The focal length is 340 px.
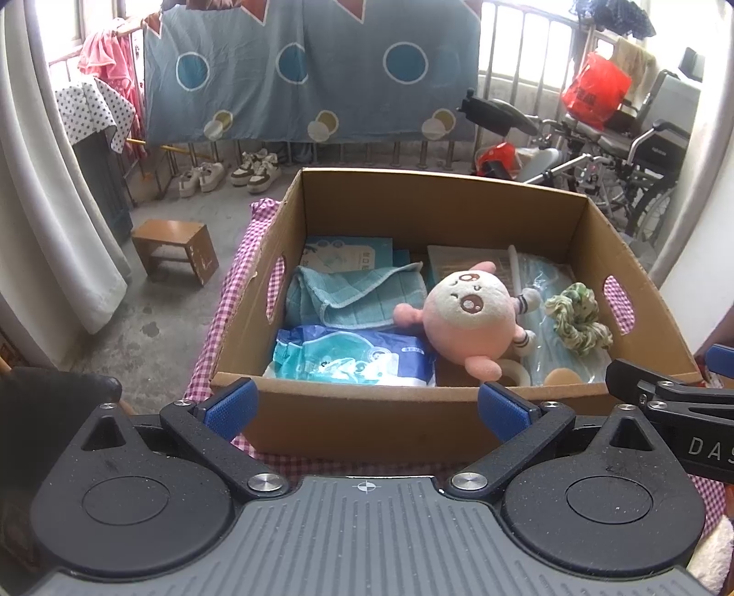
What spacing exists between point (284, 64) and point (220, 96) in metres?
0.354

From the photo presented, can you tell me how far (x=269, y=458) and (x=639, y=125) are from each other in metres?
1.751

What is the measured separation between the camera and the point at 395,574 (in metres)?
0.040

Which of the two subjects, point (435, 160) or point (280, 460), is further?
point (435, 160)

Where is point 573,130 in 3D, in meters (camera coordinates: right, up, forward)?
(0.827, 0.692, 1.091)

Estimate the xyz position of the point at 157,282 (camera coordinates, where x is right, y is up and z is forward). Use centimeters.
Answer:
(-74.9, 6.6, 104.8)

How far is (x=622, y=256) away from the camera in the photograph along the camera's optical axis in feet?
1.052

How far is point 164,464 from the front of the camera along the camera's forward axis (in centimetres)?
5.8

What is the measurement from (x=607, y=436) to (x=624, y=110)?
1.720m

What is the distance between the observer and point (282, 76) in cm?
131.7

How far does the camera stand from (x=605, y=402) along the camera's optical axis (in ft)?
0.601

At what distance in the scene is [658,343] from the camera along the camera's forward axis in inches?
9.99

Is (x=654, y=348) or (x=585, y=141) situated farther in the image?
(x=585, y=141)

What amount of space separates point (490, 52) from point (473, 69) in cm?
14.2

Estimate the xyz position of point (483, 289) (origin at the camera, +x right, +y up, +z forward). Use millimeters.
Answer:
(105, 11, 308)

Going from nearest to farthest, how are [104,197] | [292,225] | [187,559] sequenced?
[187,559]
[292,225]
[104,197]

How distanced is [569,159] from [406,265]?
983mm

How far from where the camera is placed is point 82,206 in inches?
28.38

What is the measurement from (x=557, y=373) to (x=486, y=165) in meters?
0.907

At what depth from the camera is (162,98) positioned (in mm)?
1298

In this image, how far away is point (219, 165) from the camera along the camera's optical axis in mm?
1576

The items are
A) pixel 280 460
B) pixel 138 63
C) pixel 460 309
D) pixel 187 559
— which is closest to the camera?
pixel 187 559

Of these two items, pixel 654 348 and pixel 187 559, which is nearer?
pixel 187 559
